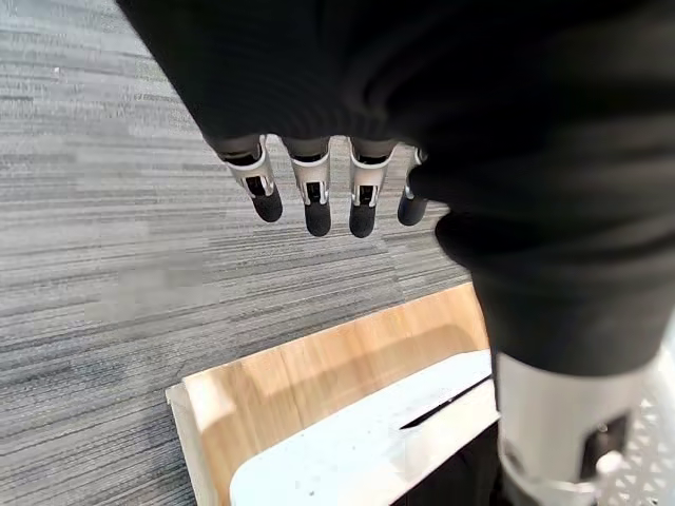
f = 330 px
(1) Estimate the distance from the camera to point (187, 332).
Solution: about 57.4 cm
(2) Let me know the depth of point (263, 88).
Solution: about 6.8 cm
(3) What is the depth value of point (69, 287)?
Solution: about 51.5 cm
(4) Please compare point (308, 138) and point (117, 27) and say which is nearer to the camera.
Solution: point (308, 138)
(5) Is the distance from the camera to point (200, 331) smaller than the distance from the camera to point (369, 287)?
Solution: yes
(6) Between point (308, 138) and point (263, 88), what's the distance?
Solution: about 1.7 cm
(7) Work out how far point (117, 27) is from point (200, 331).
Solution: about 64.3 cm
(8) What is the true 3D distance from point (187, 332) to point (69, 287)?
Solution: about 18.5 cm
